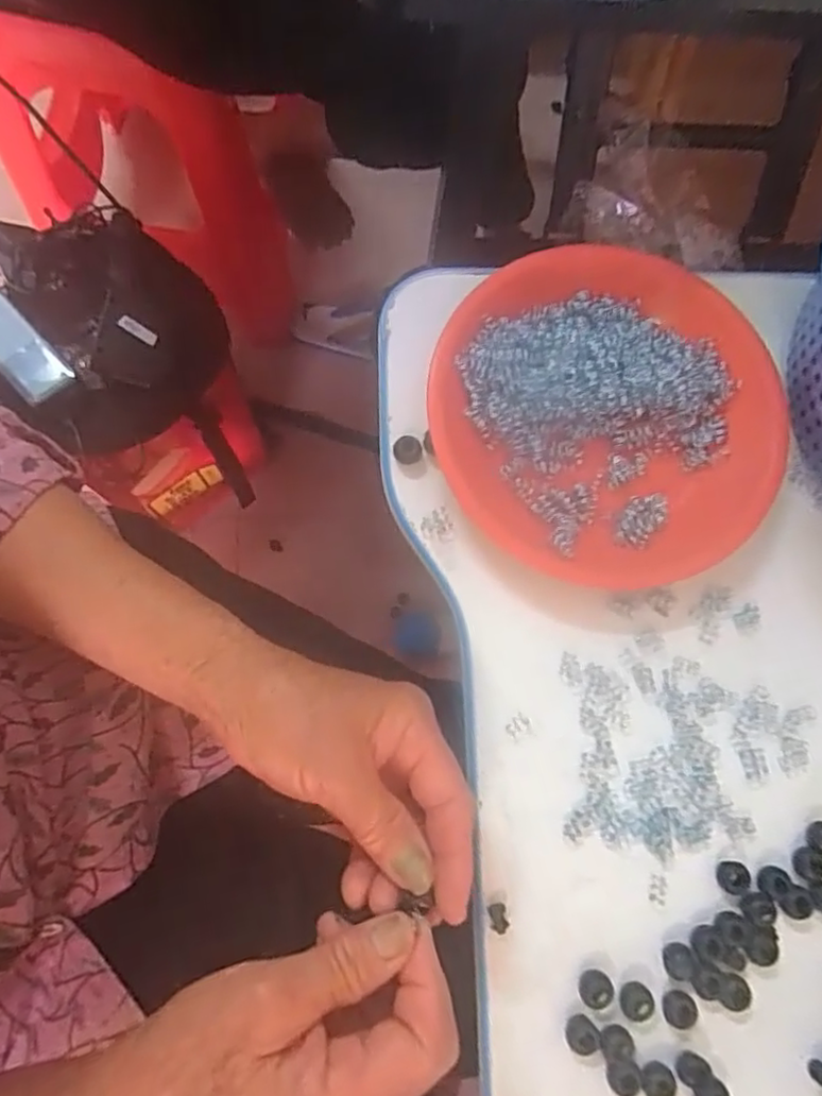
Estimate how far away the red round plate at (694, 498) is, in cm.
38.1
